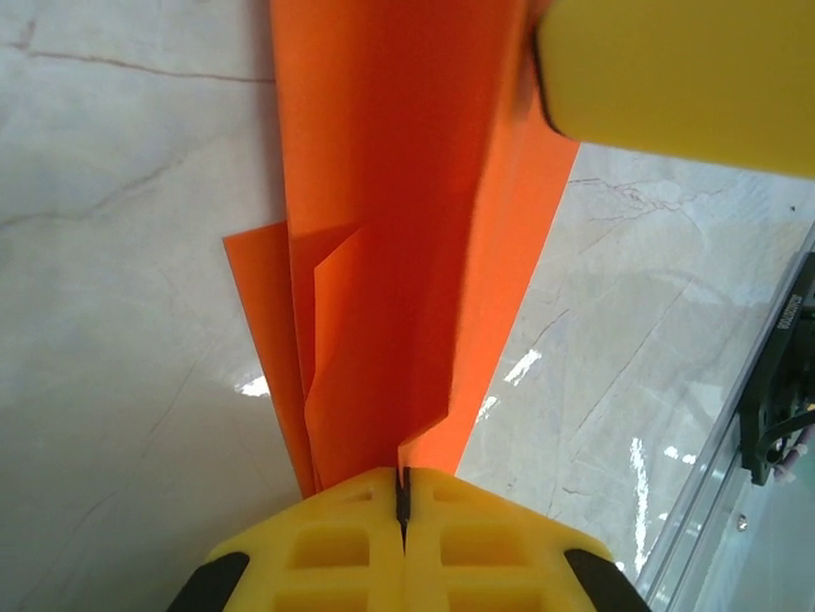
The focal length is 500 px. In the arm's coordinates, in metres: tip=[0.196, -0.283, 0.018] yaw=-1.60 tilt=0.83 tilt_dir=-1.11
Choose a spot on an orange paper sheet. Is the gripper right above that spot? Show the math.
Orange paper sheet: at (425, 166)
Spot straight below the gripper: (388, 489)
Offset right in the image ≈ -0.006 m, ignoring height (the point only appears right of the landing spot because of the viewpoint)
Offset up in the image ≈ 0.058 m
Image right, in the arm's axes = (cos(yaw), sin(yaw)) = (cos(-1.60), sin(-1.60)) = (-0.029, -1.000)
Image up, in the arm's axes = (-sin(yaw), cos(yaw)) = (1.000, -0.029)
Move = offset right * image right + offset up * image up = -0.006 * (-0.029, -1.000) + 0.058 * (1.000, -0.029) = (0.058, 0.004) m
New position = tip + move = (0.196, -0.283) + (0.058, 0.004) = (0.254, -0.279) m
Length of the move = sqrt(0.058^2 + 0.004^2) = 0.058 m
Lined up (within 0.02 m)? 0.058 >= 0.02, so no
